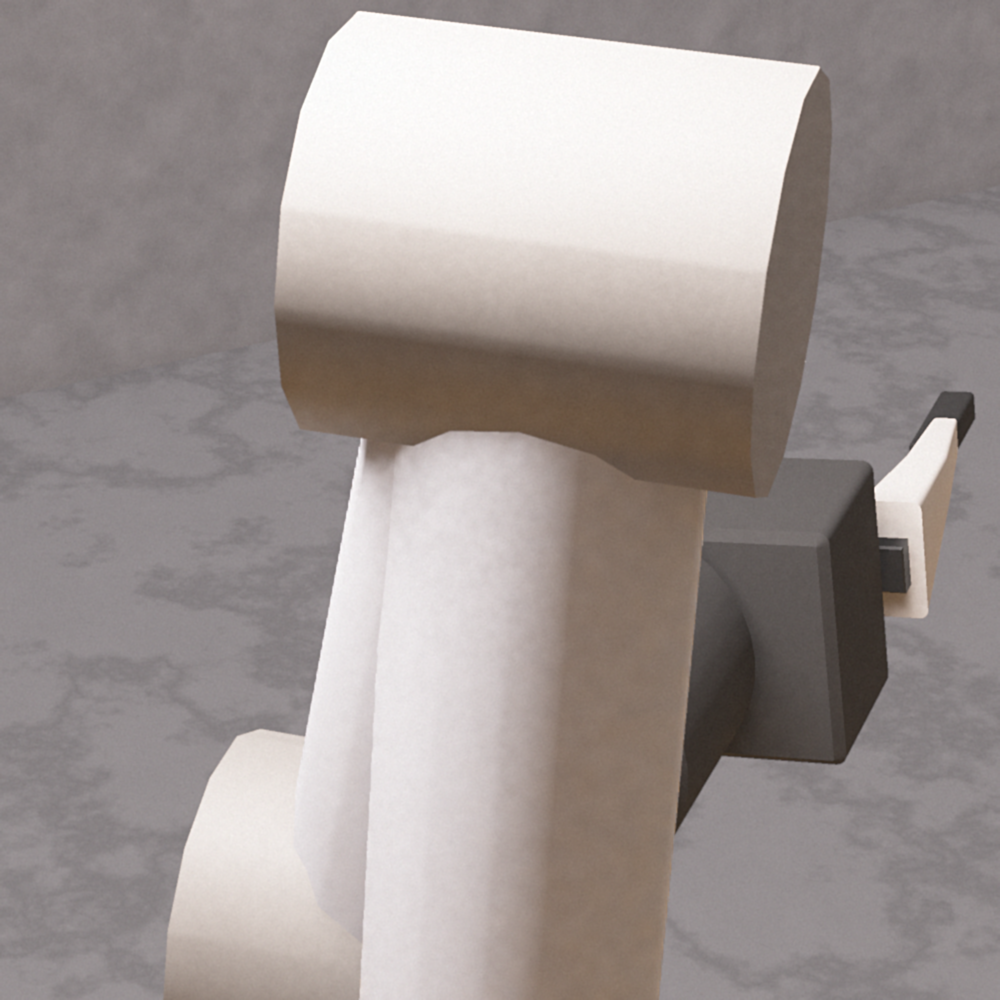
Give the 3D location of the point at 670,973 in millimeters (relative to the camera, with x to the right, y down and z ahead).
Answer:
(141, 392, 2424)

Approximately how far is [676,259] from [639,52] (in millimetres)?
43

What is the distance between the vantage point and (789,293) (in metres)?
0.462

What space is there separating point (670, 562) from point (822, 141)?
0.073m

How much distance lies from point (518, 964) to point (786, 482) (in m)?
0.210

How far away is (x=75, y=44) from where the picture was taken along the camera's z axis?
3.222 m

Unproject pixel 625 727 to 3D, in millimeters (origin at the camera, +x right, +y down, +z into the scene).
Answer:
(21, 37, 481)

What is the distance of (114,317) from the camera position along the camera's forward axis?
133.62 inches

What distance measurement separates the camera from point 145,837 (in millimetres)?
2571

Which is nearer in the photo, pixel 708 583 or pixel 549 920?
pixel 549 920

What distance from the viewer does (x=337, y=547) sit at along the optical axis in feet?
10.057

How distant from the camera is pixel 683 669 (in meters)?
0.491

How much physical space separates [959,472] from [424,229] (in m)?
2.888

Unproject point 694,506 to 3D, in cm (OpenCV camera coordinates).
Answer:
(3.2, 0.1, 47.7)

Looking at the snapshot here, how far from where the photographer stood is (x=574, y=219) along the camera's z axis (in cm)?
43.8

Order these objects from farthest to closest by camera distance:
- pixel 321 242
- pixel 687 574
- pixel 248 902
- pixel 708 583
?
pixel 708 583 > pixel 248 902 > pixel 687 574 > pixel 321 242

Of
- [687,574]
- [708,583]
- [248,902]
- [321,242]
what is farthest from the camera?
[708,583]

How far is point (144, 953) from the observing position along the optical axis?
7.939 ft

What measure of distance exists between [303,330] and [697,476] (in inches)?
2.57

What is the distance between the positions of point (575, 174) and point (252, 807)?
16.3cm

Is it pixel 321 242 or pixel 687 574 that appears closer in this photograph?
pixel 321 242

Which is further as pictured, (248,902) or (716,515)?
(716,515)

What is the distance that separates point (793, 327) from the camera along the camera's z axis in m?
0.474
